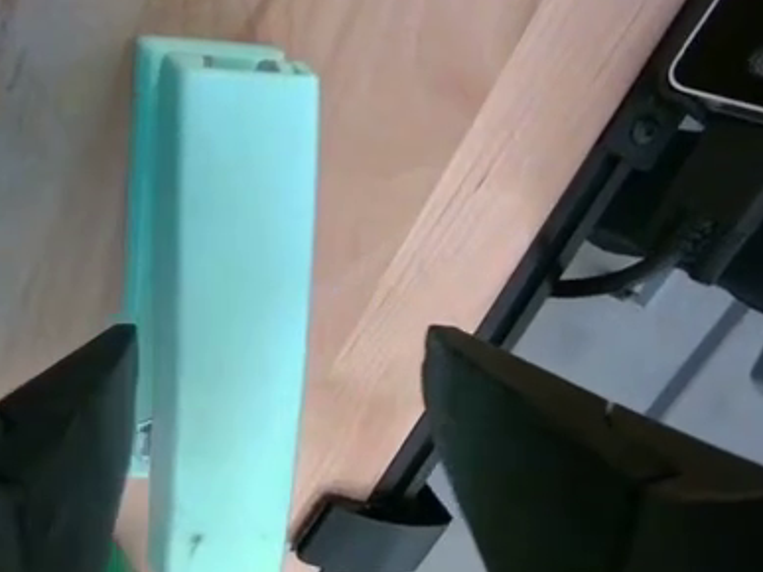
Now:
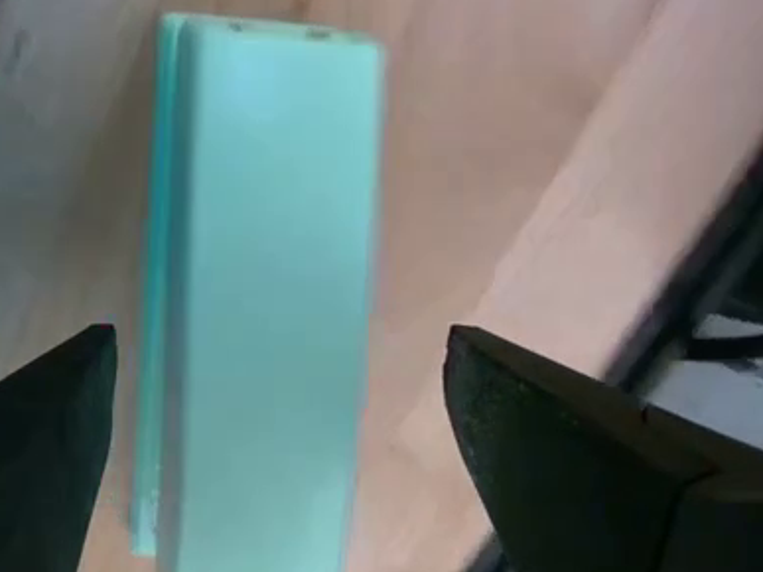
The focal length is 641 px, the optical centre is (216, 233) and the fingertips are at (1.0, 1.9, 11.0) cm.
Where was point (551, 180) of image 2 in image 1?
[448, 163]
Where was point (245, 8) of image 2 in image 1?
[206, 30]
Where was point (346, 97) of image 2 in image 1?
[293, 121]
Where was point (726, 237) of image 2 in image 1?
[576, 202]
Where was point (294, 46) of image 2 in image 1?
[253, 78]
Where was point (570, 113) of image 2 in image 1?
[462, 108]
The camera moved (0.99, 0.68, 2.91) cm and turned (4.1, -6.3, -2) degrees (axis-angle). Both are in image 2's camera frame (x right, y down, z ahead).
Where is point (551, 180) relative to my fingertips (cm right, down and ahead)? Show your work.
Same point in image 1: (448, 163)
Lens distortion: small
Corrected for the turn = (448, 163) rotated by (-4.1, 6.3, 2) degrees = (532, 217)
Parallax in y = 217 - 180 = 37 px
Pixels from centre = 217 - 233 = -16 px
Depth = (focal length · move down - pixels from centre · move ahead) / parallax = (641 · 0.68 - (-16) · 2.91) / 37 = (435.88 - (-46.56)) / 37 = 482.44 / 37 = 13.0 cm
Right of the camera = (x - centre x) · depth / focal length = (551 - 216) · 13.0 / 641 = 6.8 cm
Down from the camera = (y - centre y) · depth / focal length = (180 - 233) · 13.0 / 641 = -1.1 cm
Offset = (right, down, depth) - fingertips = (6.8, -1.1, 13.0) - (1.0, 1.9, 11.0) = (5.8, -3.0, 2.0) cm
Would the fingertips close on that exact spot? no
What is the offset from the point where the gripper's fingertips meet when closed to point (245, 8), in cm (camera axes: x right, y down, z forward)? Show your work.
Same point in image 1: (206, 30)
Lens distortion: small
Corrected for the turn = (206, 30) rotated by (-4.1, 6.3, 2) degrees = (282, 80)
Parallax in y = 80 - 8 = 72 px
Pixels from centre = 80 - 233 = -153 px
Depth = (focal length · move down - pixels from centre · move ahead) / parallax = (641 · 0.68 - (-153) · 2.91) / 72 = (435.88 - (-445.23)) / 72 = 881.11 / 72 = 12.2 cm
Right of the camera = (x - centre x) · depth / focal length = (245 - 216) · 12.2 / 641 = 0.6 cm
Down from the camera = (y - centre y) · depth / focal length = (8 - 233) · 12.2 / 641 = -4.3 cm
Offset = (right, down, depth) - fingertips = (0.6, -4.3, 12.2) - (1.0, 1.9, 11.0) = (-0.4, -6.2, 1.2) cm
Would the fingertips close on that exact spot? no
